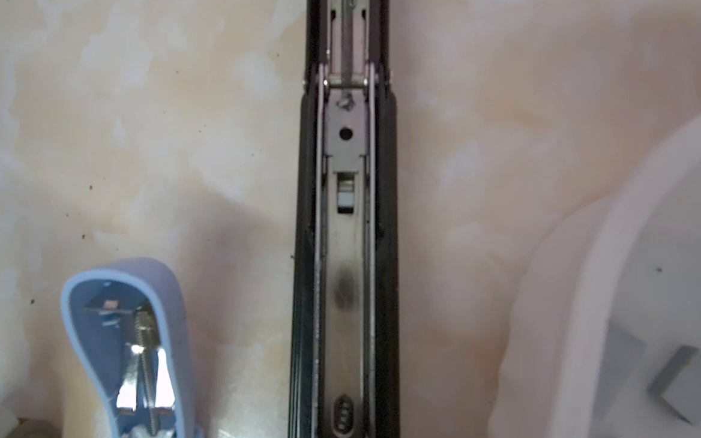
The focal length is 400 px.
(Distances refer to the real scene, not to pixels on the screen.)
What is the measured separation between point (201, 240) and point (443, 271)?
0.08 meters

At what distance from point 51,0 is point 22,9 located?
1.2cm

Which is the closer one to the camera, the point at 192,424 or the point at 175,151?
the point at 192,424

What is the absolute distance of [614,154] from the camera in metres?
0.14

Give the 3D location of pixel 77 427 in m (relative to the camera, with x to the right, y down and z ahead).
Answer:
(-0.094, 0.068, 0.133)

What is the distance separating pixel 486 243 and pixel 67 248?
0.15m

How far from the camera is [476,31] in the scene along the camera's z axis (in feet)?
0.47

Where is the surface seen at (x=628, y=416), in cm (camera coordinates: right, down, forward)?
(8.7, 5.9, 12.8)

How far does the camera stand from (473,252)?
135 millimetres

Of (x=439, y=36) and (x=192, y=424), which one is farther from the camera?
(x=439, y=36)

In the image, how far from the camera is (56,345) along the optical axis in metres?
0.14

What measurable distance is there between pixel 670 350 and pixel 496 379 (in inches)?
2.17

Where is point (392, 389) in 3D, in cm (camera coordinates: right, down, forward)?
(1.1, 4.2, 10.4)

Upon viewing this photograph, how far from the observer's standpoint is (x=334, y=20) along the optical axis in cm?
11.8

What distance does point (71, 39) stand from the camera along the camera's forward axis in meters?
0.15

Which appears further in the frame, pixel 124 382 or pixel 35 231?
pixel 35 231

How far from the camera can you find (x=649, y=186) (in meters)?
0.07

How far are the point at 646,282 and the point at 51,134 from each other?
209 millimetres

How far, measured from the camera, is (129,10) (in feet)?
0.49

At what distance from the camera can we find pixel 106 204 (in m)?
0.14

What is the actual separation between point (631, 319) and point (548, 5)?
0.332 ft
